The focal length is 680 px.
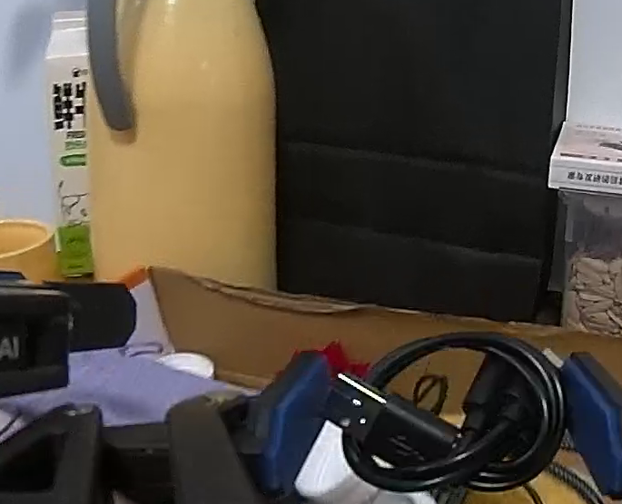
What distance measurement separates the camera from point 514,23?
433mm

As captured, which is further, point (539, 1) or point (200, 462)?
point (539, 1)

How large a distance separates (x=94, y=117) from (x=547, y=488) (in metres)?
0.36

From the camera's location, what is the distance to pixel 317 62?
52.2cm

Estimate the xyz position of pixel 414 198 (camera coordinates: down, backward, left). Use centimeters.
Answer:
(-4.0, -50.7, -7.8)

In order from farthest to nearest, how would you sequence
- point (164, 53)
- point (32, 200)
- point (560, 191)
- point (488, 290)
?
point (32, 200)
point (488, 290)
point (560, 191)
point (164, 53)

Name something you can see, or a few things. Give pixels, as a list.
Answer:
- coiled black cable (455,415)

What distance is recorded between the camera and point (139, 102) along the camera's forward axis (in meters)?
0.41

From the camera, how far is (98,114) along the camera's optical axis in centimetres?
43.1

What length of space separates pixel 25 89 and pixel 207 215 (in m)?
0.53

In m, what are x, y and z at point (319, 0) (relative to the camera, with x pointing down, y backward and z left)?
(-0.197, -0.508, -0.002)

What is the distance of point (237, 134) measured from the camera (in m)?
0.44

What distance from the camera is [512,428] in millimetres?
134

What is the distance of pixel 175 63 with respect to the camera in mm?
409

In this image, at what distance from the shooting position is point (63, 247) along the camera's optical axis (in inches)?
23.22

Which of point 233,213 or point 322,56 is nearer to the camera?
point 233,213

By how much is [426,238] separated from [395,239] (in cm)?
2.5

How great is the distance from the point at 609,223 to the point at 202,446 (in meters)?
0.41
